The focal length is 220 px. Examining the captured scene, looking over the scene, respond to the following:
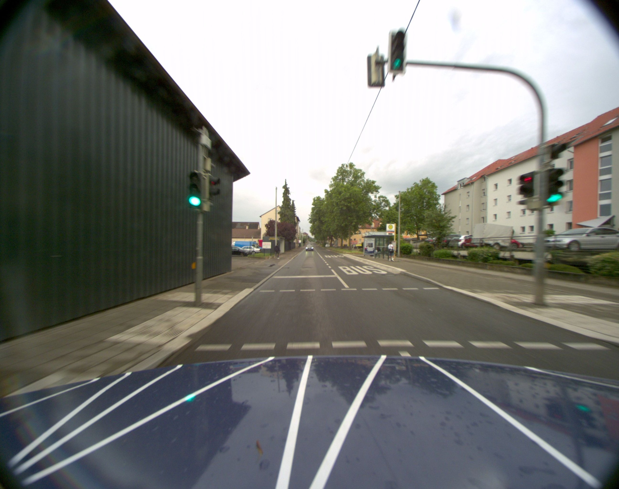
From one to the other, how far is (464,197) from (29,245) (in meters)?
56.4

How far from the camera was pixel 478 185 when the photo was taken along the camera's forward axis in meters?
42.2

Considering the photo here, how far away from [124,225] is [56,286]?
1.75m

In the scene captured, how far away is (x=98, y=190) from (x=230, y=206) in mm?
7160

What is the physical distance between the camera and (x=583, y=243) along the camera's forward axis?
1184cm

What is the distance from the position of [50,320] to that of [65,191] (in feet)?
7.13

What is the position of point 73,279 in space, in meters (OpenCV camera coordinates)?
(-4.25, 0.59, 3.90)

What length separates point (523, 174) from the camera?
33381mm

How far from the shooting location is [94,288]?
4311 mm

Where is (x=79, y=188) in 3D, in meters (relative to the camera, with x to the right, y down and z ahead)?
(-4.27, -1.07, 4.02)

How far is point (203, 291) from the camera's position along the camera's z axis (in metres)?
7.43

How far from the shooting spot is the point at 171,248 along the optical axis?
6.65 meters

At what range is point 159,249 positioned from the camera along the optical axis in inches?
243

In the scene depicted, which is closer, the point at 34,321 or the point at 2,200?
the point at 2,200

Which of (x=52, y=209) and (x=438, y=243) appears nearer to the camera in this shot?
(x=52, y=209)

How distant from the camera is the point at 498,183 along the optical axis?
37.7 meters

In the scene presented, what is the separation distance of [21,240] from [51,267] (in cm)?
57

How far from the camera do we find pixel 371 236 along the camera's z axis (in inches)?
909

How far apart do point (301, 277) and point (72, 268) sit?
27.7 ft

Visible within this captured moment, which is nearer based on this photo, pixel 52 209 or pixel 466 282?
pixel 52 209

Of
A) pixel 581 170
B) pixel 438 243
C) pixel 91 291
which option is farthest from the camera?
pixel 581 170

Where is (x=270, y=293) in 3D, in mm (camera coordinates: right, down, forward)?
(-1396, 1640, 7610)

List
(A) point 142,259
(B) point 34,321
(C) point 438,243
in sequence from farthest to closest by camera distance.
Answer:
1. (C) point 438,243
2. (A) point 142,259
3. (B) point 34,321
